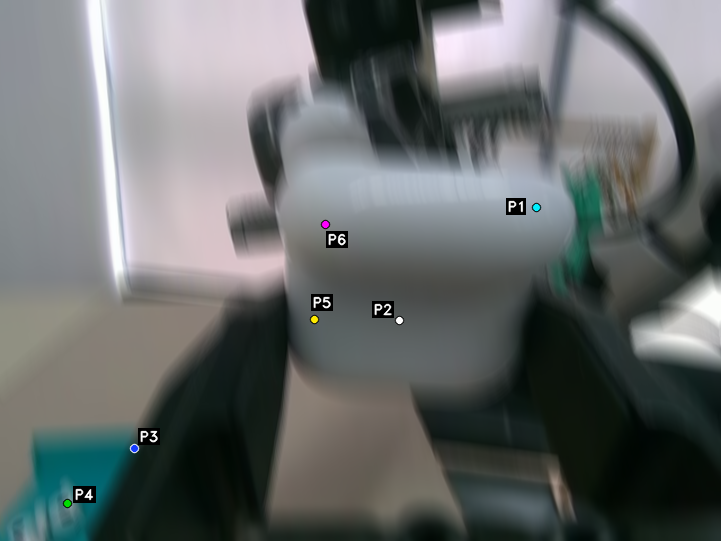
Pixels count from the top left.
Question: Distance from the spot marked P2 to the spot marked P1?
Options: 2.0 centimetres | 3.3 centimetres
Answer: 3.3 centimetres

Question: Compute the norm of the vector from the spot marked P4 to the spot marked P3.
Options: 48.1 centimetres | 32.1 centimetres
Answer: 32.1 centimetres

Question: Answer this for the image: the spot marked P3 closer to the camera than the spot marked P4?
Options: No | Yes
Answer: Yes

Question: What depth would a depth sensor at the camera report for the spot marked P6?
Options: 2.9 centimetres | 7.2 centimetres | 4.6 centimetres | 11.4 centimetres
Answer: 7.2 centimetres

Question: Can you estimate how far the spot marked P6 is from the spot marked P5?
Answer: 2.4 centimetres

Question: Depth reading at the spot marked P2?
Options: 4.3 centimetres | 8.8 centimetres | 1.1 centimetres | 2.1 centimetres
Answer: 8.8 centimetres

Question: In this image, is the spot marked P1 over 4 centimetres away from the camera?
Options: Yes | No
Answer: Yes

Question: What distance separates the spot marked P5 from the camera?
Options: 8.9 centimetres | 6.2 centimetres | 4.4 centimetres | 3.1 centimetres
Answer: 8.9 centimetres

